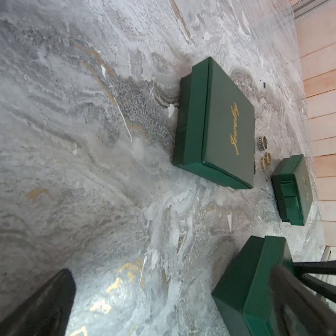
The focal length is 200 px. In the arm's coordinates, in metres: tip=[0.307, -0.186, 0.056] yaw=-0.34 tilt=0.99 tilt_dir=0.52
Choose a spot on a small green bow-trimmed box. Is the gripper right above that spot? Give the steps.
Small green bow-trimmed box: at (290, 191)
Where the gripper would land: (124, 260)
Gap right in the picture ≈ 0.263 m
Gap up in the picture ≈ 0.054 m
Picture right, in the arm's axes = (cos(yaw), sin(yaw)) = (cos(-0.34), sin(-0.34)) = (0.943, -0.333)
Picture up, in the arm's axes = (-sin(yaw), cos(yaw)) = (0.333, 0.943)
Move = gap right · picture right + gap up · picture up = 0.263 · (0.943, -0.333) + 0.054 · (0.333, 0.943) = (0.266, -0.037) m
New position = tip + move = (0.307, -0.186) + (0.266, -0.037) = (0.573, -0.223) m
Length of the move = √(0.266² + (-0.037)²) = 0.269 m
Lined up (within 0.02 m)? 0.269 ≥ 0.02, so no
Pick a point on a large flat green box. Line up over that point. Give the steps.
Large flat green box: at (218, 124)
Where the gripper would land: (124, 260)
Gap right in the picture ≈ 0.054 m
Gap up in the picture ≈ 0.089 m
Picture right, in the arm's axes = (cos(yaw), sin(yaw)) = (cos(-0.34), sin(-0.34)) = (0.943, -0.333)
Picture up, in the arm's axes = (-sin(yaw), cos(yaw)) = (0.333, 0.943)
Move = gap right · picture right + gap up · picture up = 0.054 · (0.943, -0.333) + 0.089 · (0.333, 0.943) = (0.081, 0.066) m
New position = tip + move = (0.307, -0.186) + (0.081, 0.066) = (0.388, -0.120) m
Length of the move = √(0.081² + 0.066²) = 0.104 m
Already lined up (within 0.02 m)? 0.104 ≥ 0.02, so no
